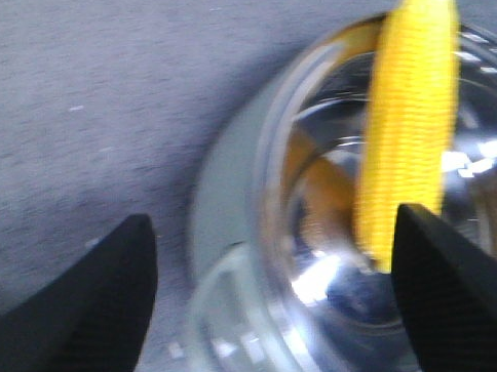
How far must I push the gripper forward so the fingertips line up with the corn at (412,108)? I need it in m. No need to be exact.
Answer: 0.15 m.
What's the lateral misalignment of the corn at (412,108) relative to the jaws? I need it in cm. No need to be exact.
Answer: Right by 8 cm.
